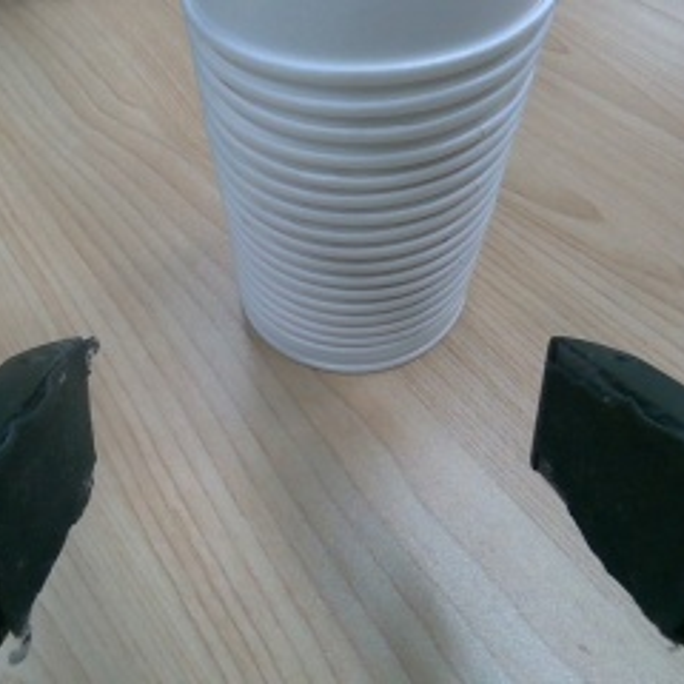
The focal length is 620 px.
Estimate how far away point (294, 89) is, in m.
0.108
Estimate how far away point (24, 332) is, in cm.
20.4
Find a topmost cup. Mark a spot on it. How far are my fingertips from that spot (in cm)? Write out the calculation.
Where the fingertips would meet: at (312, 389), depth ≈ 11.2 cm
Topmost cup: at (334, 41), depth ≈ 9.9 cm
Forward = object depth - fingertip depth = 9.9 - 11.2 = -1.3 cm
Right of the fingertips ≈ 0.3 cm
Down from the fingertips ≈ -5.7 cm
Straight-line distance = √(forward² + right² + down²) = √((-1.3)² + 0.3² + (-5.7)²) = 5.9 cm
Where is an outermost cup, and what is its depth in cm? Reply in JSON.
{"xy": [369, 92], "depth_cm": 10.5}
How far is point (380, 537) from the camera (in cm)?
15.8
